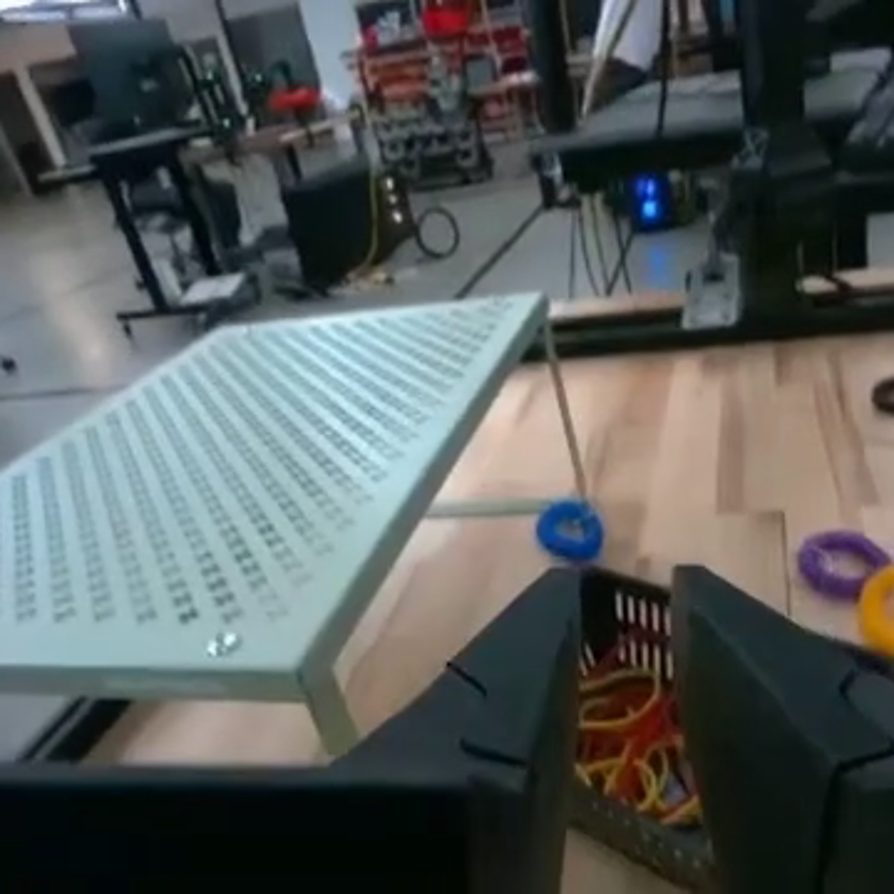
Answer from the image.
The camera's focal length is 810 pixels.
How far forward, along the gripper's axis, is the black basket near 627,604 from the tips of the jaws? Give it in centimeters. Approx. 24.6 cm
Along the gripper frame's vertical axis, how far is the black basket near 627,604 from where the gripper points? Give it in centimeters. Down: 14.7 cm
